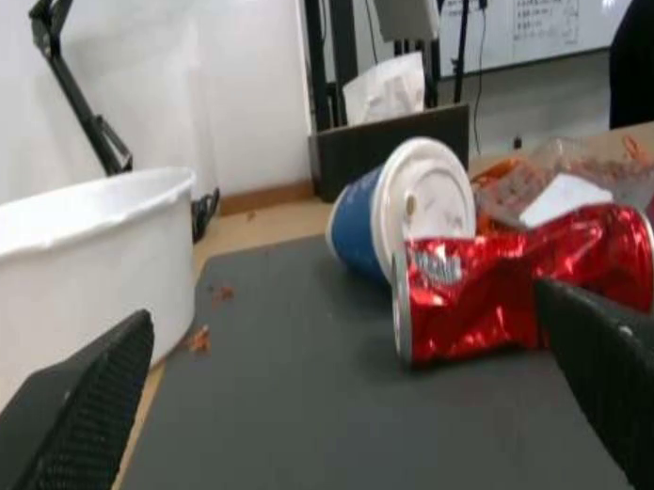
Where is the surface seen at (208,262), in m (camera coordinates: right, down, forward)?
(-0.138, 0.016, 0.521)

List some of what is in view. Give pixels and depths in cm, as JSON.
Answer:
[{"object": "cup", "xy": [401, 209], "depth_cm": 32.1}]

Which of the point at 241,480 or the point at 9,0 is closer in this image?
the point at 241,480

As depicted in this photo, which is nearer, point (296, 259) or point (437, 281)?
point (437, 281)

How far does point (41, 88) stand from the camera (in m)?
0.706

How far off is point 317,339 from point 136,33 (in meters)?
0.567

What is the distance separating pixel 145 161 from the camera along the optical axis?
748 mm

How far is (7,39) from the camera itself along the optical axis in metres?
0.687

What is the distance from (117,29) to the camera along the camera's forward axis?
0.707m

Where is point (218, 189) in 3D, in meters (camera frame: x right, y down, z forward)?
(-0.174, -0.066, 0.726)

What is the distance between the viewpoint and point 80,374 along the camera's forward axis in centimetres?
8.6

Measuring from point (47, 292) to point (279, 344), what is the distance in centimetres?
15.2

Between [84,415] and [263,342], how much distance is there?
9.99 inches

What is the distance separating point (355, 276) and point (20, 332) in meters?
0.261

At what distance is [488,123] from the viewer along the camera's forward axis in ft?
9.522

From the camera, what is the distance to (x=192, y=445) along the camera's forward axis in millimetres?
247

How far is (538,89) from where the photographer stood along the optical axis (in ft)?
9.466

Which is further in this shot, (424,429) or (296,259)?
(296,259)
